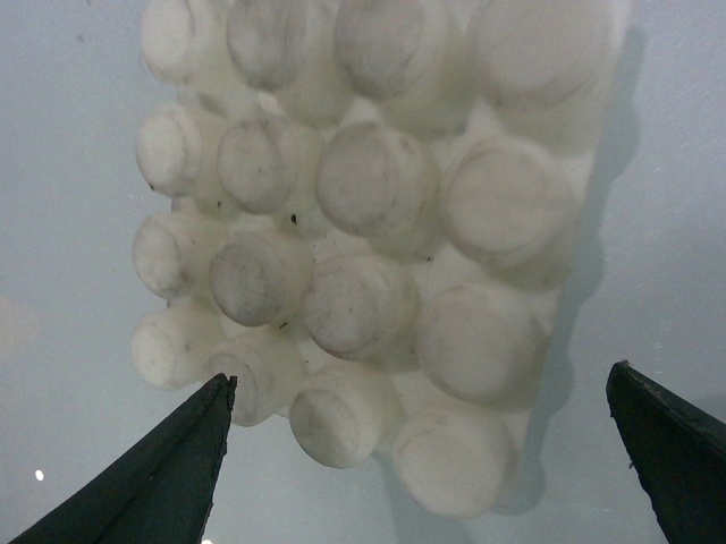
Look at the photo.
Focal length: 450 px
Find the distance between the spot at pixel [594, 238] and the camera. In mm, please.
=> 116 millimetres.
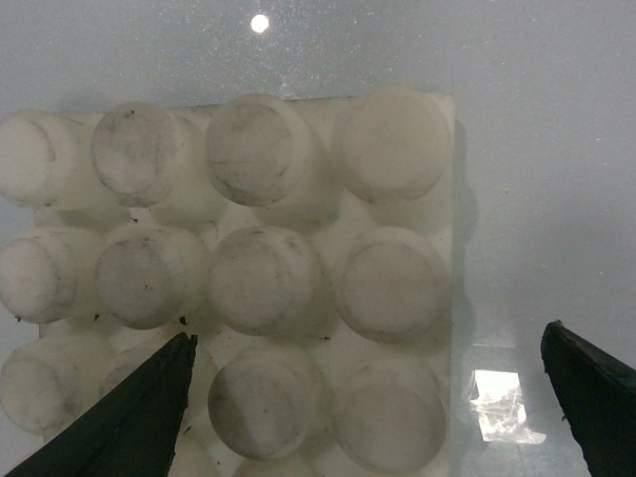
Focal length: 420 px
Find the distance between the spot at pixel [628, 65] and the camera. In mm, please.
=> 116 millimetres.
